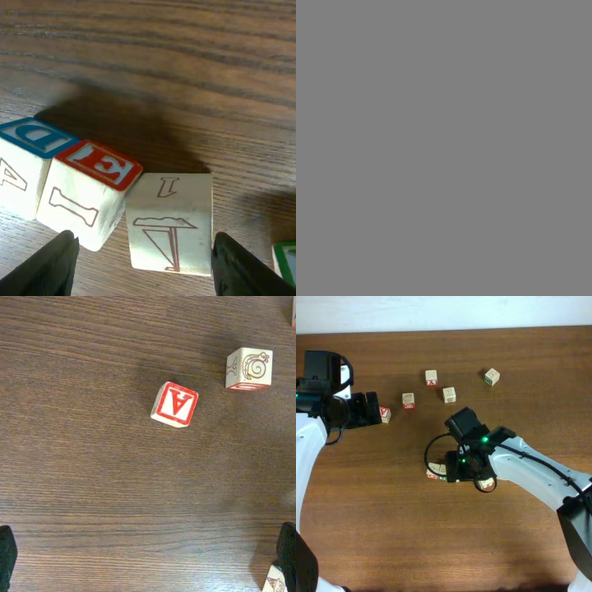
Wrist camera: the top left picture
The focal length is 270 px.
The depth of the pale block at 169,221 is 0.10 meters.
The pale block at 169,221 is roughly 0.03 meters across.
